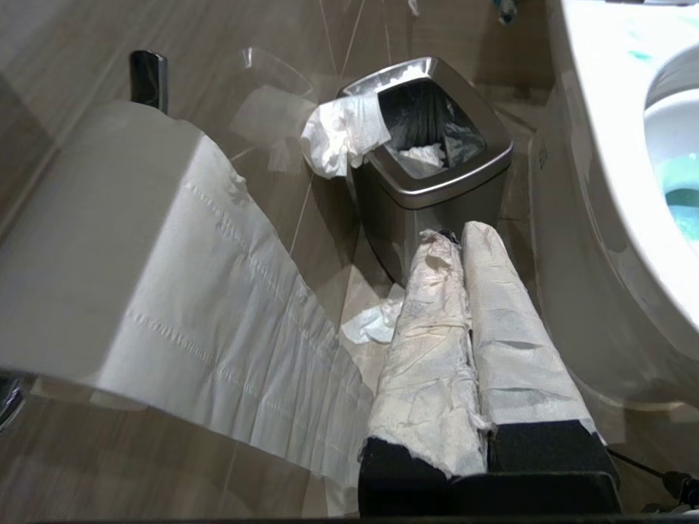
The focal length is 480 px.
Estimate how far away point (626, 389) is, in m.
0.716
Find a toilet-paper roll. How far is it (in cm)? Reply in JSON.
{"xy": [92, 239], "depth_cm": 16.2}
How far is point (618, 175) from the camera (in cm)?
41.8
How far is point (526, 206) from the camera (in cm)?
94.7
